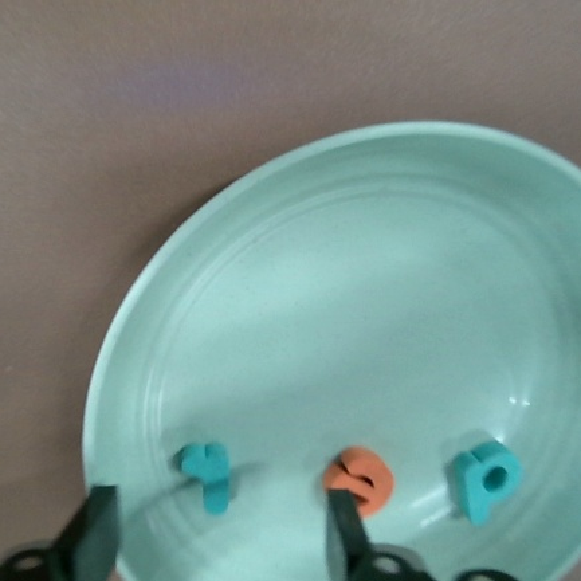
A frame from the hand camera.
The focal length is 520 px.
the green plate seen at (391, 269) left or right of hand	right
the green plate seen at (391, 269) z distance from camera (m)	0.17
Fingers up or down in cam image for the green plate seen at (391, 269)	up
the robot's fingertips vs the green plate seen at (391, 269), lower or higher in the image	lower
